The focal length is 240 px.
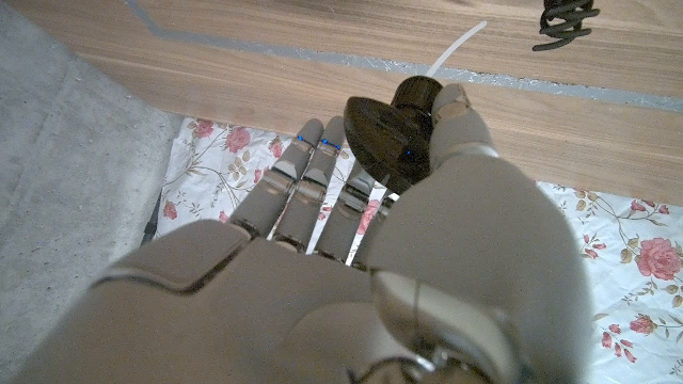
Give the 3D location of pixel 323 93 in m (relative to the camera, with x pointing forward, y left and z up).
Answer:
(0.377, 0.035, 0.157)

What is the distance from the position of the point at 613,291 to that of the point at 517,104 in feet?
1.551

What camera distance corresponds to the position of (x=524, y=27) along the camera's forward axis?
8.59 inches

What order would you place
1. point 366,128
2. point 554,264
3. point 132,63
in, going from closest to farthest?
point 554,264, point 366,128, point 132,63

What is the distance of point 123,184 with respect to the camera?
54.2 centimetres

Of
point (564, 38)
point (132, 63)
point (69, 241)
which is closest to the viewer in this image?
point (564, 38)

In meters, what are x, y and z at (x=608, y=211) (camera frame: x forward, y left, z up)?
(0.511, -0.568, -0.023)

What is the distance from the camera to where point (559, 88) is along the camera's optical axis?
27.4 cm

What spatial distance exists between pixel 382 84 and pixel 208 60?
26.3cm

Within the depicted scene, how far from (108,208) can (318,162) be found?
2.091 ft

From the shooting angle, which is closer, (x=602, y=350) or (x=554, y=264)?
(x=554, y=264)

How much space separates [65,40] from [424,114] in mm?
594

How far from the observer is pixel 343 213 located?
0.406ft

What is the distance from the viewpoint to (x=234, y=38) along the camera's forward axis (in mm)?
306

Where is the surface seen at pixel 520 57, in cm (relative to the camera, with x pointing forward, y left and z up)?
(24.7, -18.2, 13.8)

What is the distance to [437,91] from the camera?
0.117m

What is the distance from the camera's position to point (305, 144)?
13.5 cm

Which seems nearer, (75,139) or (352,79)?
(352,79)

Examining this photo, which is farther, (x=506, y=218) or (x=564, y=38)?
(x=564, y=38)

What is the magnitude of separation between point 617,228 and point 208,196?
35.72 inches

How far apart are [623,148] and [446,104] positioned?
0.448m

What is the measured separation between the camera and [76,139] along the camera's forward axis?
0.440m

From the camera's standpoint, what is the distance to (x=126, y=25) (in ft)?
1.056
